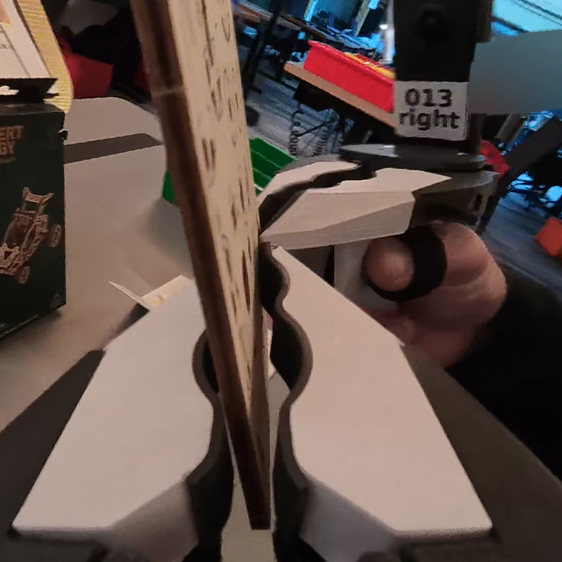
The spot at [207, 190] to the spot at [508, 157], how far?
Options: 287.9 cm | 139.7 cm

287.9 cm

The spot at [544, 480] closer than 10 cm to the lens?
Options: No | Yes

Yes

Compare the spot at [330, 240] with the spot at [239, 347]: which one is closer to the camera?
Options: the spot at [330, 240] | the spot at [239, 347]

the spot at [239, 347]

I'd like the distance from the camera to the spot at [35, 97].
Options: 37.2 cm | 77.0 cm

37.2 cm

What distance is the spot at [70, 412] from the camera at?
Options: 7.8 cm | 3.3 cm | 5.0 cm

7.8 cm

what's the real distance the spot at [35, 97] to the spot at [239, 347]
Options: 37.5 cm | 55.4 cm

37.5 cm

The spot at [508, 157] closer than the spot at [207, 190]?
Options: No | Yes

No

